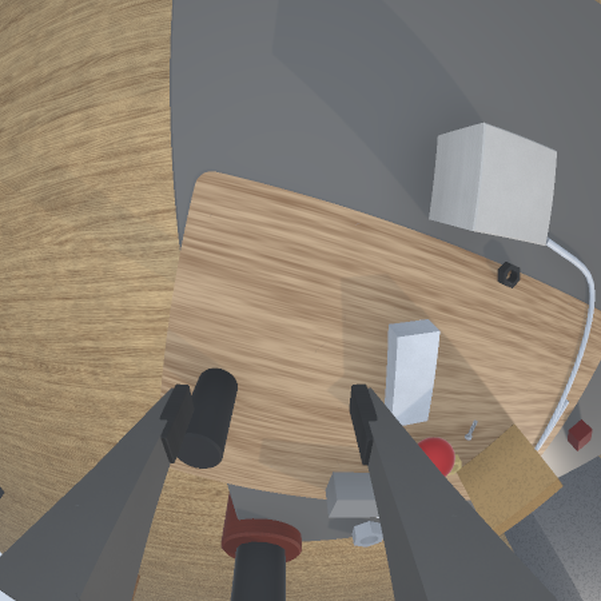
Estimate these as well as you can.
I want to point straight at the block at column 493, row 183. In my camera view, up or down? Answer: up
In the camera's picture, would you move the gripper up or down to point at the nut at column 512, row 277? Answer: up
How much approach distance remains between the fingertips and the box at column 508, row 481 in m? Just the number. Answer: 0.020
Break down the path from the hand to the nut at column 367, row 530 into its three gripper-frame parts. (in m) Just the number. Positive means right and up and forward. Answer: 0.093, -0.242, 0.055
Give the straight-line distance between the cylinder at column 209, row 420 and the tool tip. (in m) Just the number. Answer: 0.048
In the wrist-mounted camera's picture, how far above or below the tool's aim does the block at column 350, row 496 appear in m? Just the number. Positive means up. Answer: -0.142
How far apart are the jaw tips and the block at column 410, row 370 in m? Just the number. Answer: 0.104
